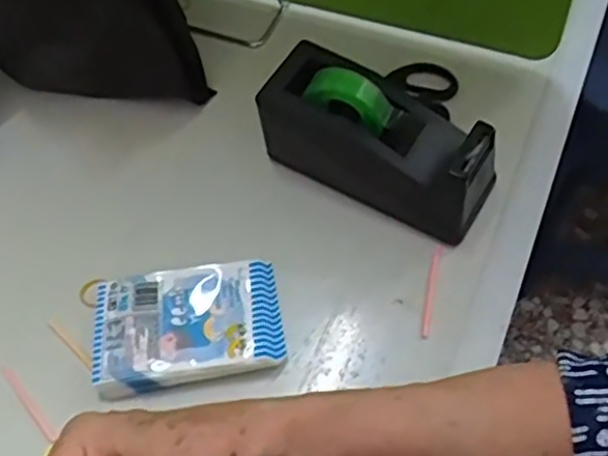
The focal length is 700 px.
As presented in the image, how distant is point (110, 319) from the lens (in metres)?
0.435

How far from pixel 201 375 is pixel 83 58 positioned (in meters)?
0.233

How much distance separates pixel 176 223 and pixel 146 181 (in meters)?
0.038

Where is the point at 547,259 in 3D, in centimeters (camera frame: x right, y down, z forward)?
(38.6, 5.0, 108.9)

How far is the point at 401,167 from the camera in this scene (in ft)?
1.388

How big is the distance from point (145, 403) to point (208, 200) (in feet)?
0.491

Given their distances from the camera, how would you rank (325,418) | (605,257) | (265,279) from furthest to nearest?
1. (605,257)
2. (265,279)
3. (325,418)

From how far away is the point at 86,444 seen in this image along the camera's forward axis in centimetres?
30.4

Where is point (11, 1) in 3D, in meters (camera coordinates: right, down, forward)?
(-0.186, -0.144, 0.454)

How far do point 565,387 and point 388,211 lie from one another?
0.165 m

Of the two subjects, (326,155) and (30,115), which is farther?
(30,115)

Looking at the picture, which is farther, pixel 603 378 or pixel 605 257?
pixel 605 257

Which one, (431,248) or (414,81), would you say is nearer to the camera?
(431,248)

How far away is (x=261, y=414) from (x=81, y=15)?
279mm

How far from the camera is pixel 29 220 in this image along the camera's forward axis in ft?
1.668

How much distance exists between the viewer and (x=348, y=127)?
42.8cm

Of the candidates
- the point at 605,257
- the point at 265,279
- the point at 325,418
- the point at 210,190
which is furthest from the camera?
the point at 605,257

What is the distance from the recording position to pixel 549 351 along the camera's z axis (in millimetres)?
1066

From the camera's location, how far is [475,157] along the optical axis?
40.5 centimetres

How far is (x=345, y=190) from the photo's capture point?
18.40 inches

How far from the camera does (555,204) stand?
109.4 centimetres

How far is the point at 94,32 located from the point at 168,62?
0.173 feet

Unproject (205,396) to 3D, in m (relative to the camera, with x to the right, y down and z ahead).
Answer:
(-0.059, 0.101, 0.420)
